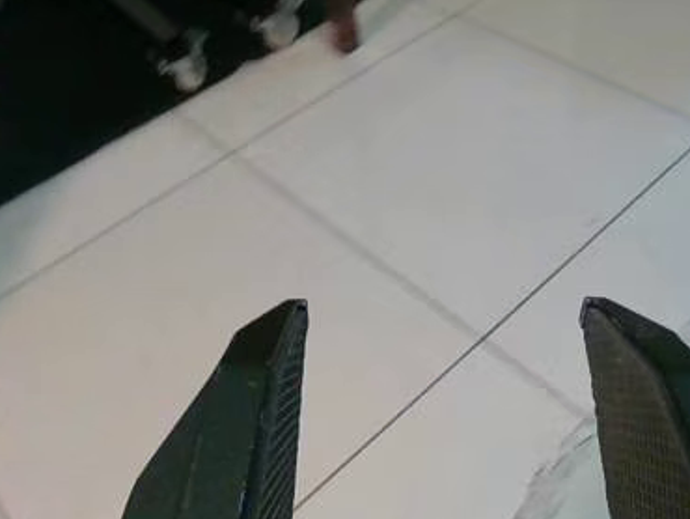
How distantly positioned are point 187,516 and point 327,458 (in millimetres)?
769

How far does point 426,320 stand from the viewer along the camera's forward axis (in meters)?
0.92

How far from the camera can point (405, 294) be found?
95.2cm

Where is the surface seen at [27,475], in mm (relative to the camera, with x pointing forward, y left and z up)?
(856, 351, -237)

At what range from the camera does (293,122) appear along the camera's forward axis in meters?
1.22

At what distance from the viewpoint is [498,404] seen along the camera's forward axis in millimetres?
832

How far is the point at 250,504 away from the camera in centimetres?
7.3

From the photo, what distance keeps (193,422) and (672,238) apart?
3.183 ft

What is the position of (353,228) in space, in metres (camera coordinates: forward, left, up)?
(1.040, -0.011, 0.043)

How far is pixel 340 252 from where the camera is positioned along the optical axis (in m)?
1.01

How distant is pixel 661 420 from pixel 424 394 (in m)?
0.79

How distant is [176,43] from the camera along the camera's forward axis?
48.90 inches

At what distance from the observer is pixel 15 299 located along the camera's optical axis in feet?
3.40

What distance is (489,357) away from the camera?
0.87m

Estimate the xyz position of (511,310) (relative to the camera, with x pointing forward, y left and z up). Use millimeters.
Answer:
(913, -201, -61)
